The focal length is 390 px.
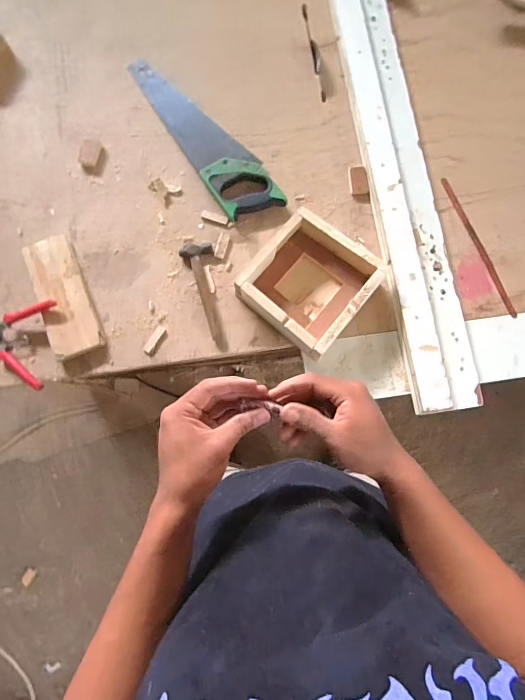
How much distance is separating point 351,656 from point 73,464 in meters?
1.367

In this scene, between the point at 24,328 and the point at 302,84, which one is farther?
the point at 302,84

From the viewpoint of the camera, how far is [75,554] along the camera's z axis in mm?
1348

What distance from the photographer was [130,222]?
755 mm

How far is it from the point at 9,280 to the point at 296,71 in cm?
71.6

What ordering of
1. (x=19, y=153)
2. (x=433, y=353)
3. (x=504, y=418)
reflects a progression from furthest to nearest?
1. (x=504, y=418)
2. (x=19, y=153)
3. (x=433, y=353)

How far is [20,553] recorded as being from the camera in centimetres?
132.8

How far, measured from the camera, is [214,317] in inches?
27.95

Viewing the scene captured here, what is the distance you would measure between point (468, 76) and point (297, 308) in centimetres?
62.3

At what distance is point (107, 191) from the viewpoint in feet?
2.496

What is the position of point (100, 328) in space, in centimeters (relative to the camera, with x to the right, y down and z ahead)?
(-29.0, -3.8, 70.3)

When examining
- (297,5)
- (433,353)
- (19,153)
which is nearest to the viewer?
(433,353)

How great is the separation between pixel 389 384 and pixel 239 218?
422 mm

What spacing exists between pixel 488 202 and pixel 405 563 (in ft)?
2.350

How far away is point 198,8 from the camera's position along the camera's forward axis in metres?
0.872

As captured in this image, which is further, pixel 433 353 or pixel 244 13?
pixel 244 13

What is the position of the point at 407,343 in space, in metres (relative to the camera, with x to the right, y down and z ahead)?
(0.256, -0.012, 0.682)

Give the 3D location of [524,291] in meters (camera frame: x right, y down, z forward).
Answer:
(0.501, -0.111, 0.739)

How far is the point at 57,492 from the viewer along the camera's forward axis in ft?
4.523

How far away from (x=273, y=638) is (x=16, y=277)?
0.717 metres

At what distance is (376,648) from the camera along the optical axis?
0.869 ft

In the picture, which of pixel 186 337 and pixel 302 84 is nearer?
pixel 186 337

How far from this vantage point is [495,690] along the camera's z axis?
0.225 m
